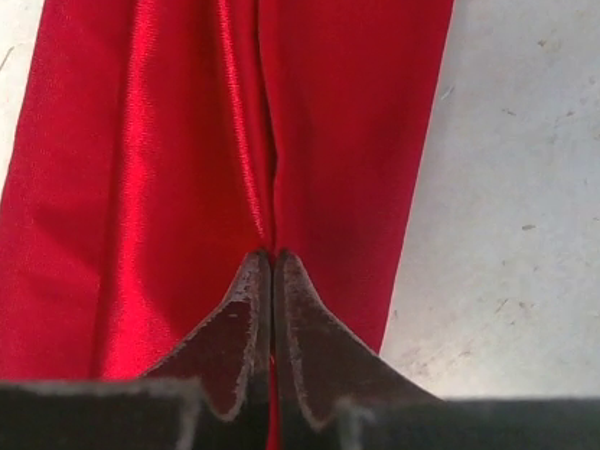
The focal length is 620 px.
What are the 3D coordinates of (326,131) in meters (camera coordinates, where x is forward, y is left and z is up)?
(0.162, -0.007, 0.024)

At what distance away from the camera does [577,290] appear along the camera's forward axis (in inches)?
7.68

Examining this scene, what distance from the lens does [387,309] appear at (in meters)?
0.189

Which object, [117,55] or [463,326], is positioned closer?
[117,55]

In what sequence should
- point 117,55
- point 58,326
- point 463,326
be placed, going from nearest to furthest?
point 117,55 → point 58,326 → point 463,326

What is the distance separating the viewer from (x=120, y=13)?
151mm

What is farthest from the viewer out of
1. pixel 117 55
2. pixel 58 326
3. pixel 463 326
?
pixel 463 326

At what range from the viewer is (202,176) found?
6.44 inches

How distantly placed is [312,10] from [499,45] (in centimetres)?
5.2

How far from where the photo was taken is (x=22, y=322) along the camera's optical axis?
0.569 ft

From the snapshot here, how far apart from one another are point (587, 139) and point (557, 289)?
0.047 m

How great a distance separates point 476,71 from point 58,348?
5.49 inches

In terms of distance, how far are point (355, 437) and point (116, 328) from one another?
0.149m

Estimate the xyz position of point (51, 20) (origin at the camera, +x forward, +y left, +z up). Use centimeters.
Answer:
(15.0, 6.2, 5.1)

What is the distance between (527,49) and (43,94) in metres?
0.128

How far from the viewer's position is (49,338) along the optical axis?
175 mm

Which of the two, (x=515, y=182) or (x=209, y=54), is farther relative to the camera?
(x=515, y=182)

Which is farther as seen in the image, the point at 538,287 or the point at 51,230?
the point at 538,287

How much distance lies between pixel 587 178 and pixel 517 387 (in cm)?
7.2

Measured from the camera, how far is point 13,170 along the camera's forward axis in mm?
163

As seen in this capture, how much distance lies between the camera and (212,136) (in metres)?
0.161

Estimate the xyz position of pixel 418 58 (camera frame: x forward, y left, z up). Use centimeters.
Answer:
(16.1, -3.1, 4.4)

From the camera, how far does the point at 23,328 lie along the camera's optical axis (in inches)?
6.84
